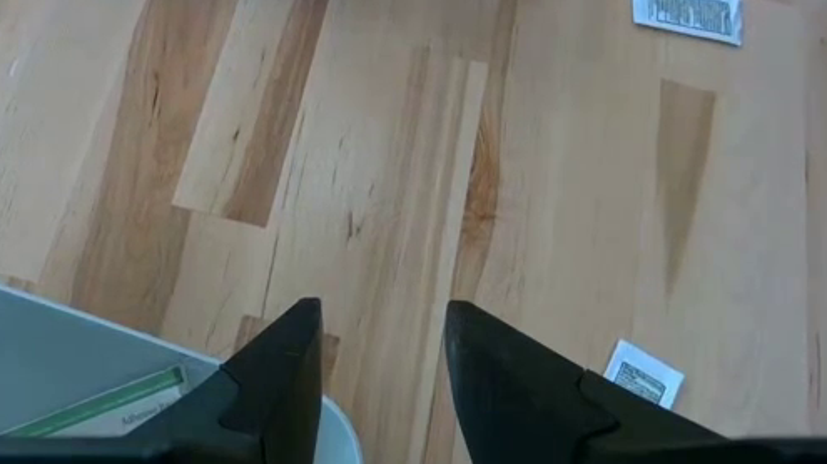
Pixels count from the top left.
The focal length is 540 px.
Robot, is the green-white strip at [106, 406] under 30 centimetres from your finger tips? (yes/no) Yes.
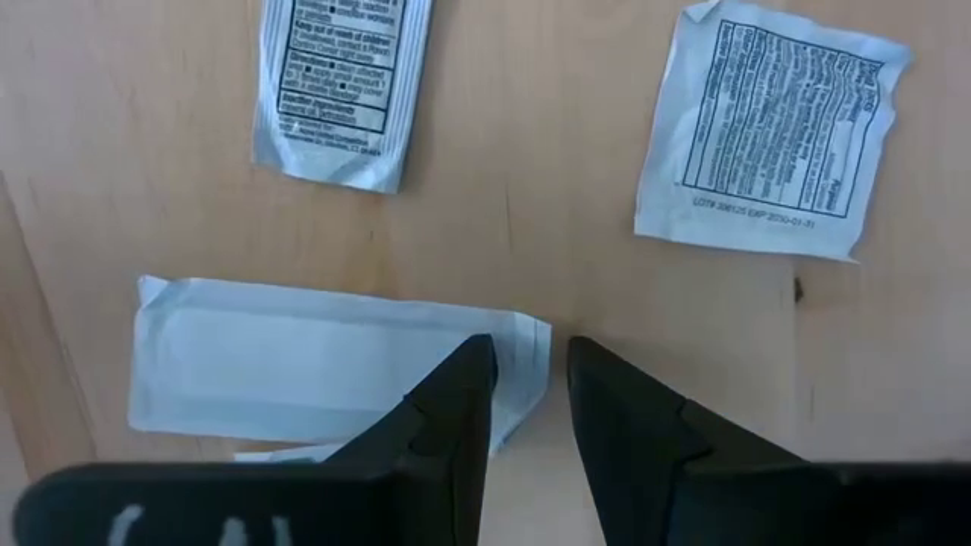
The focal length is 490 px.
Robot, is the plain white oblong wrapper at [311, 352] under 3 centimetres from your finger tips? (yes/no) No.
